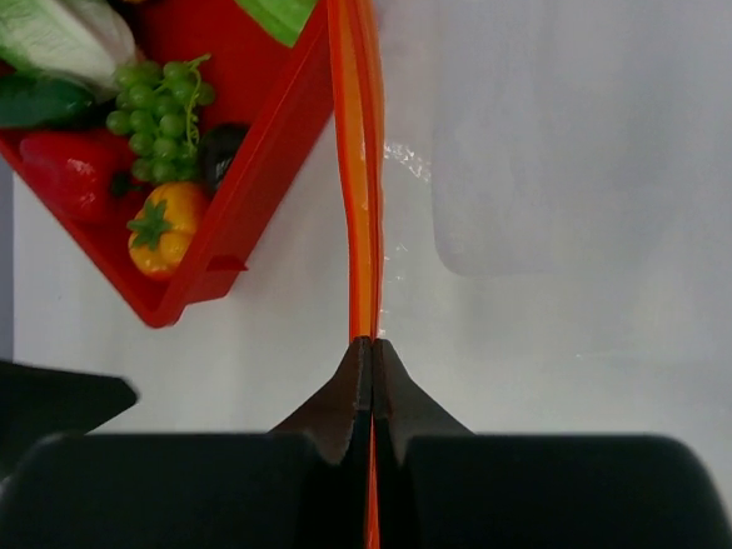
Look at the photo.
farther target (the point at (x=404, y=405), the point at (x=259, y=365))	point at (x=259, y=365)
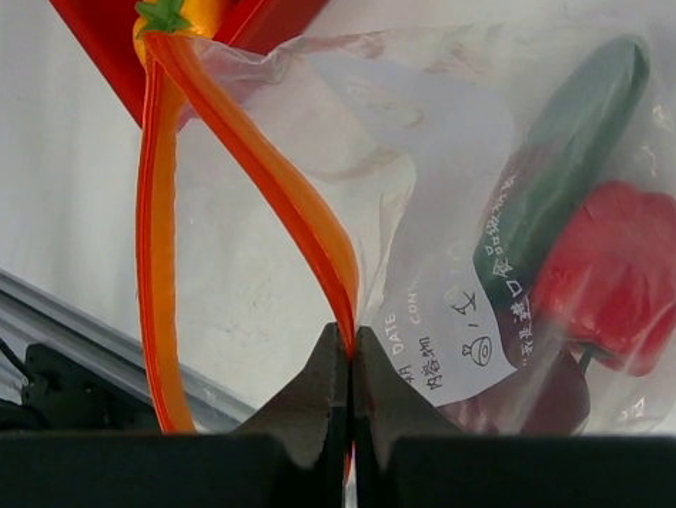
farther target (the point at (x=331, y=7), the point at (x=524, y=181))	point at (x=331, y=7)
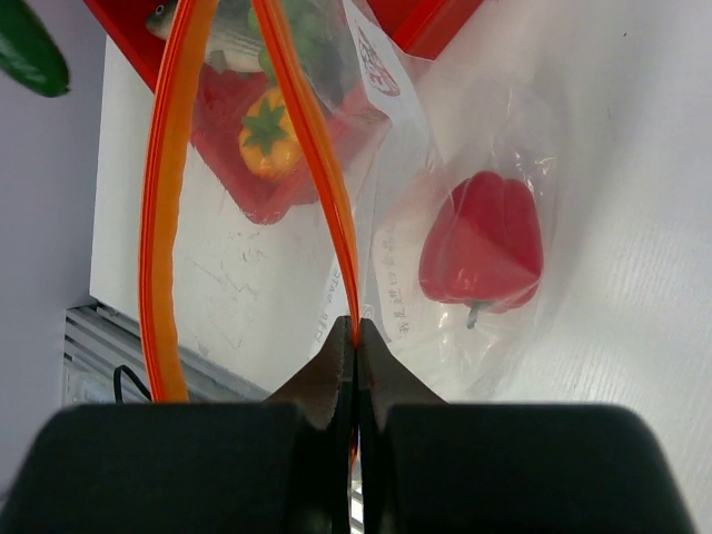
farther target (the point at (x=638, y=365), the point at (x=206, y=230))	point at (x=206, y=230)
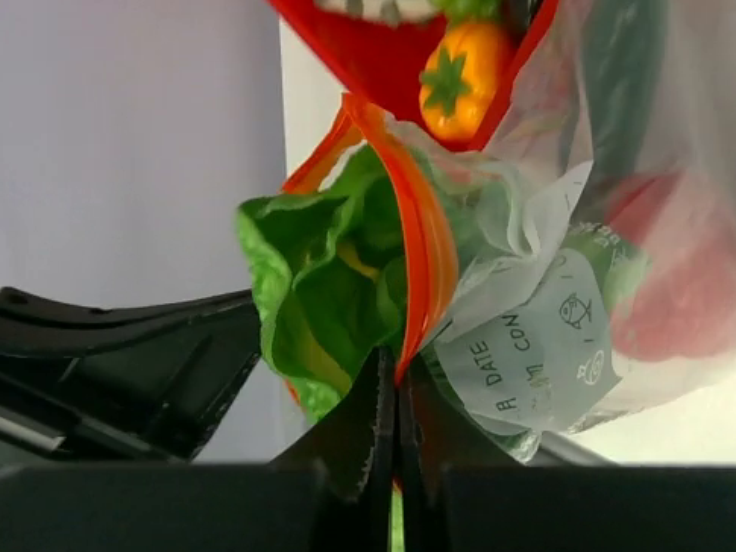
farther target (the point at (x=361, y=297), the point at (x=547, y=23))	point at (x=547, y=23)
